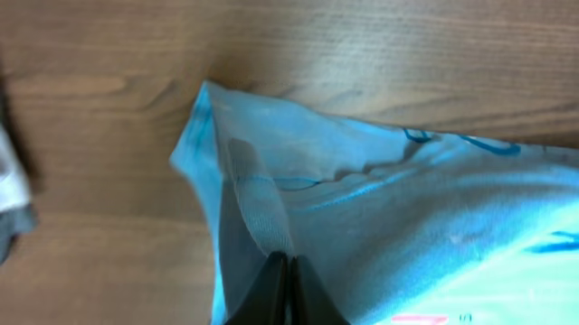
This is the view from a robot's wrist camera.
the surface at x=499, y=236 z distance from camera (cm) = 23.9
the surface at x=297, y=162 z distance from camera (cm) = 24.1
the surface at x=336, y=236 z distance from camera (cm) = 24.1
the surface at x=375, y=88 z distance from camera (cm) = 23.1
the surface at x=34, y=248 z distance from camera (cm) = 26.9
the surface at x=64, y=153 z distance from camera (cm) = 24.3
